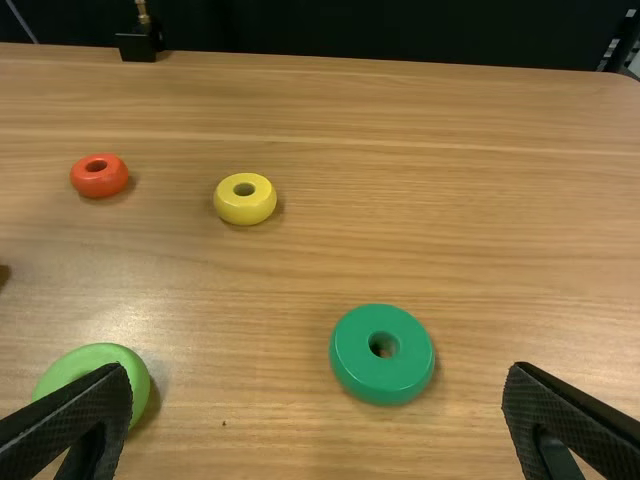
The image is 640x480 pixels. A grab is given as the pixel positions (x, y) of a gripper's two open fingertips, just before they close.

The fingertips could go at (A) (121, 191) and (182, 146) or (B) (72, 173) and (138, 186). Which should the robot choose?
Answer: B

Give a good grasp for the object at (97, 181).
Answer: [[60, 194], [141, 170]]

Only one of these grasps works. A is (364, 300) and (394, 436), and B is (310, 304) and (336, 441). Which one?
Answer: A

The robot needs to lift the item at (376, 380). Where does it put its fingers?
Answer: [[314, 336], [448, 386]]

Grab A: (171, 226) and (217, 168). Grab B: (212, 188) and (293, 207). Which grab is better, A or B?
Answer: B

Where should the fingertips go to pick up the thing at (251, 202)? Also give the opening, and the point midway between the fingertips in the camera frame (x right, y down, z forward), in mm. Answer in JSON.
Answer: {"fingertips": [[202, 209], [289, 201]], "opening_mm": 69, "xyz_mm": [-53, -29, 310]}

